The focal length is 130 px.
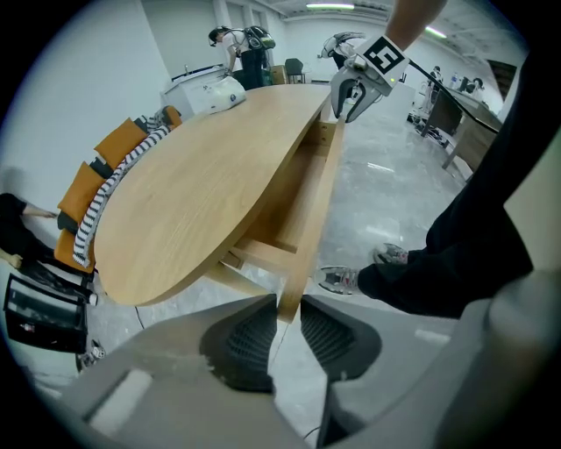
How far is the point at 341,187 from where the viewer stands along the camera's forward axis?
2.264ft

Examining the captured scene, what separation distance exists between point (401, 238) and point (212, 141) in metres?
0.793

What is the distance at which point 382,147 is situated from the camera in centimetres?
89.6

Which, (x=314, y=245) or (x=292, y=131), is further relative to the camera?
(x=292, y=131)

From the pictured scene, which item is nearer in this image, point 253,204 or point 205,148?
point 253,204

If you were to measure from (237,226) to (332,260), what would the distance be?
486 millimetres

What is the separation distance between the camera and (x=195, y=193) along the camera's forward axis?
0.126 m

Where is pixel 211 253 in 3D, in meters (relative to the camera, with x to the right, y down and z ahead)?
(-0.055, 0.020, 0.092)

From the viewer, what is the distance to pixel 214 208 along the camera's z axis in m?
0.111

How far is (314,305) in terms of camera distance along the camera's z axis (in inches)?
3.43

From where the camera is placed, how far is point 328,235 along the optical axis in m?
0.560

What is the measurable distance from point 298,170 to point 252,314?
25.5cm

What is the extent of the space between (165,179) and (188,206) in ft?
0.346

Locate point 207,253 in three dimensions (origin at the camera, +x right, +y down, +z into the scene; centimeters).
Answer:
(-5.8, 2.0, 9.1)

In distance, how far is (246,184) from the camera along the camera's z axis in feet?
0.397

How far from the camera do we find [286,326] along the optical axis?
0.404m

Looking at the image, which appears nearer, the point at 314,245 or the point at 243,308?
the point at 243,308

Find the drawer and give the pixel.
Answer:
(307, 210)
